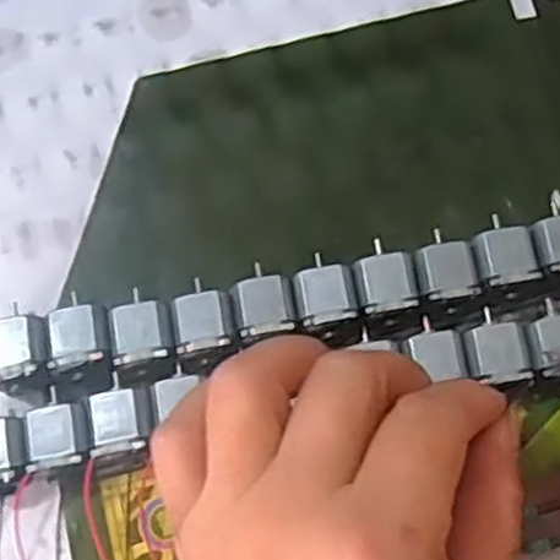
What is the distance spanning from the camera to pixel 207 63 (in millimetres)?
305

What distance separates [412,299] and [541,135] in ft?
0.26

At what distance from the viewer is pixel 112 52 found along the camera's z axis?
0.31 metres

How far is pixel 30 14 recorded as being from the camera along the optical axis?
0.32 m

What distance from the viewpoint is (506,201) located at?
0.29 m

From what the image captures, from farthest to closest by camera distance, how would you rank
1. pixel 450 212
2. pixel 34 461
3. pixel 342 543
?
pixel 450 212 → pixel 34 461 → pixel 342 543

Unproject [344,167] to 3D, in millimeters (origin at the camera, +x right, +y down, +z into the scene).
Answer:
(22, -39, 293)

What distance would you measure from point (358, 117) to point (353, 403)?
0.13m

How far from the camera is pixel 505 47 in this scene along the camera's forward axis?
0.30 metres

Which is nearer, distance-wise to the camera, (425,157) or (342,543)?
(342,543)

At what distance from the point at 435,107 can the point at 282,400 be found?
13.4cm

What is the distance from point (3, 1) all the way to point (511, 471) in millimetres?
241

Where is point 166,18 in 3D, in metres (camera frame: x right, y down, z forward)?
(-0.041, -0.094, 0.312)

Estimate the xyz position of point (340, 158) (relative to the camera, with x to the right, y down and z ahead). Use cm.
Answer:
(2.1, -4.2, 29.4)

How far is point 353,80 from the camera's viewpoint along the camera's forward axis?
0.30 meters

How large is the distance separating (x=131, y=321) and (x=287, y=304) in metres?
0.05

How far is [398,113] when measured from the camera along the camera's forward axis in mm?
297

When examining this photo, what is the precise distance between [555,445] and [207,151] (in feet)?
0.49

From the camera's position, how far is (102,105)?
0.31 m

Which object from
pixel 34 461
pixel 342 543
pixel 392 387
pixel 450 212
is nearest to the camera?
pixel 342 543

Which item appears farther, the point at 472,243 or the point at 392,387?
the point at 472,243

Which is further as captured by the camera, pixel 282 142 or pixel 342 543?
pixel 282 142

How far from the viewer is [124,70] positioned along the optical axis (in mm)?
308
